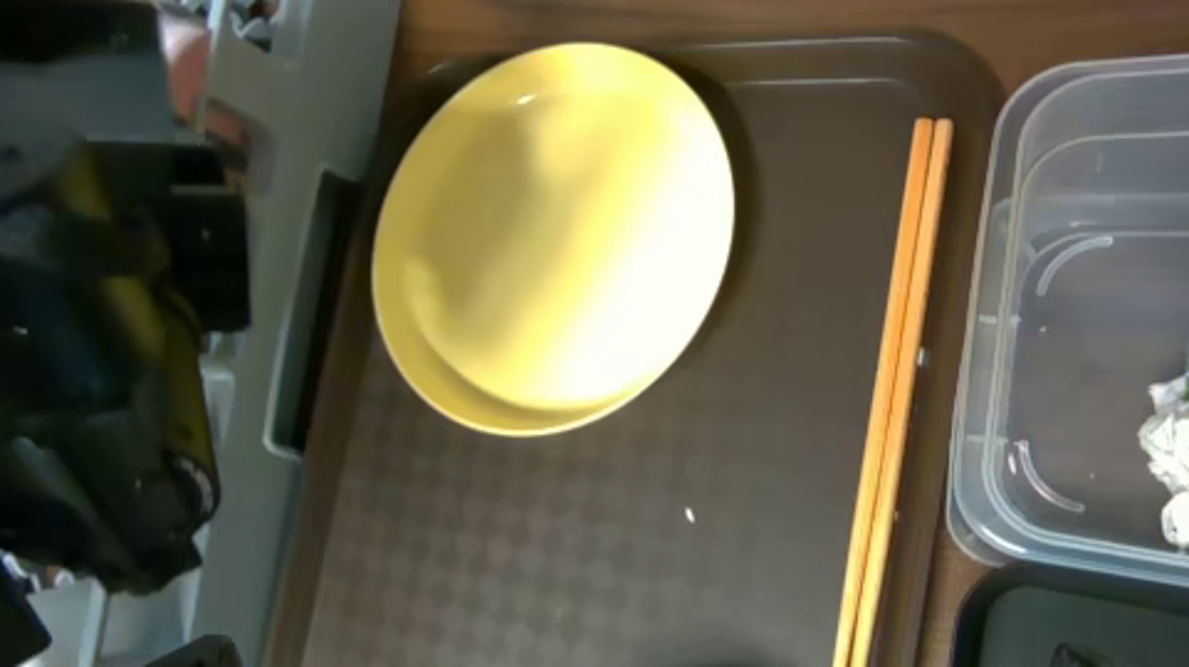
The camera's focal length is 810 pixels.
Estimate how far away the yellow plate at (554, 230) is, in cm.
38.5
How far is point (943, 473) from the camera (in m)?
0.300
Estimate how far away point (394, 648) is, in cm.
38.5
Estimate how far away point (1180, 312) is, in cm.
28.0
